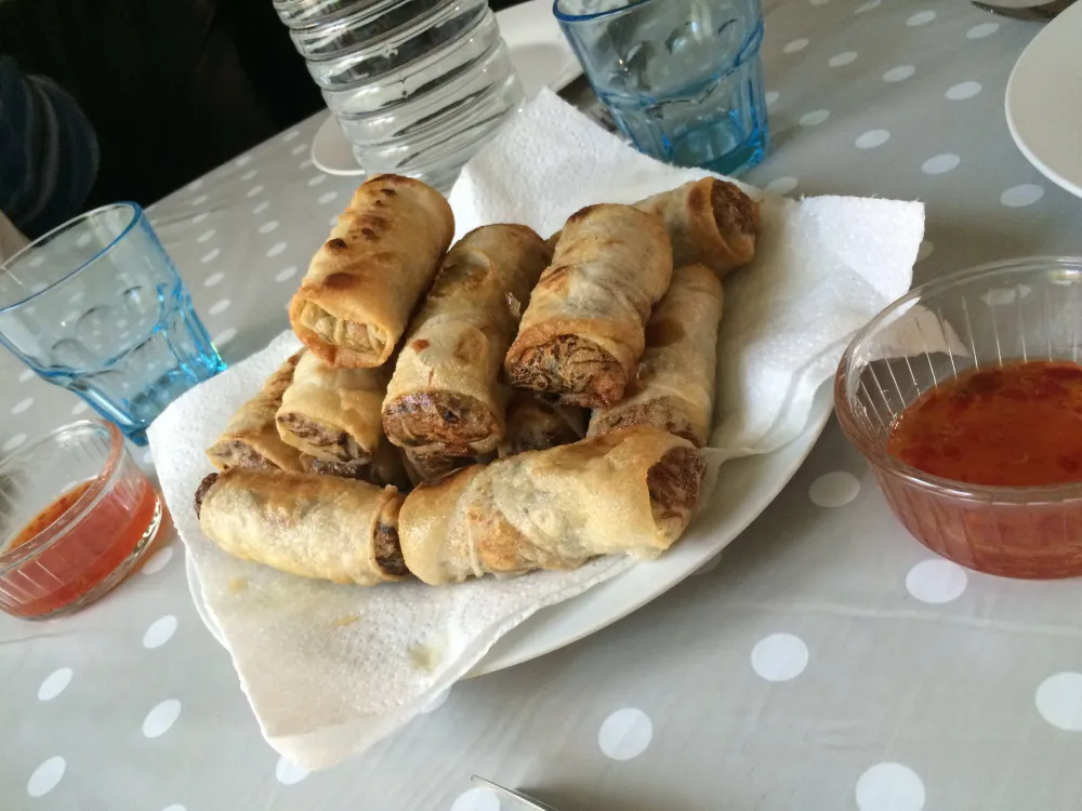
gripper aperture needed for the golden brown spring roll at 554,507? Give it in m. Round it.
0.04m
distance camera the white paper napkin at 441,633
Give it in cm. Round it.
42cm
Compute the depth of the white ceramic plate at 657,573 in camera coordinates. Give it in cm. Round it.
40cm
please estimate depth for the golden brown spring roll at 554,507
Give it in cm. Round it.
41cm
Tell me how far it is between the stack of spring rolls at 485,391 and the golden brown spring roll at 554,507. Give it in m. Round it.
0.06m
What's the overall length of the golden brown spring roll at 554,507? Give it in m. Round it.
0.09m
